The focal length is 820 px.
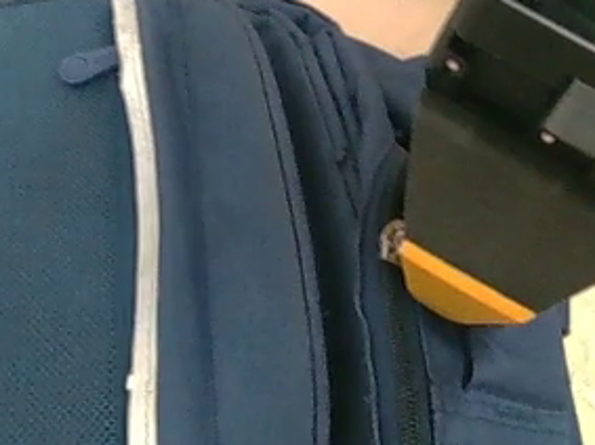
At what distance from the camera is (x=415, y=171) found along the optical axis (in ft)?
0.605

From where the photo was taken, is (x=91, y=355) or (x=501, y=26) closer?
(x=501, y=26)

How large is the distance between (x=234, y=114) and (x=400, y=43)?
156 mm

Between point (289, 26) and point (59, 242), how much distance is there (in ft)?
0.369

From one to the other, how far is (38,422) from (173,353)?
4.2 centimetres

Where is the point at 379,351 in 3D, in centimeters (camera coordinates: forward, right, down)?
(22.1, 2.2, 3.4)

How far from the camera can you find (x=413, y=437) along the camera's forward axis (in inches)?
8.17

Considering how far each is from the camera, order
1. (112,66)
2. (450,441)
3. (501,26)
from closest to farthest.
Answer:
(501,26) < (450,441) < (112,66)

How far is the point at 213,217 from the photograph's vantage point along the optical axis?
0.255 m

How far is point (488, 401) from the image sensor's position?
219mm

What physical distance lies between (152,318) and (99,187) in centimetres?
6.0

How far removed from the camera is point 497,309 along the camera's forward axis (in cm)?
19.7

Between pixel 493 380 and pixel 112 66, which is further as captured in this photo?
pixel 112 66

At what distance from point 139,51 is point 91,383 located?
0.120 metres

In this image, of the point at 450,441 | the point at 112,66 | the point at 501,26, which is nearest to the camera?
the point at 501,26

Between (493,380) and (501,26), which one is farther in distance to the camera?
(493,380)

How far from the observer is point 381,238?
0.234 meters

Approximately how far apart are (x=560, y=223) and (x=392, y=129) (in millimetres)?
95

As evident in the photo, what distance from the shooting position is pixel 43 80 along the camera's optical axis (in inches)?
11.93

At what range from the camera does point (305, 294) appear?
9.37 inches

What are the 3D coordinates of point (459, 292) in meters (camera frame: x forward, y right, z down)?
(0.200, 0.039, 0.017)

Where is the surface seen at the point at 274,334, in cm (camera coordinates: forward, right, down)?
(23.3, -0.7, 3.2)

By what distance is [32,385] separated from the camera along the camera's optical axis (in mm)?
235
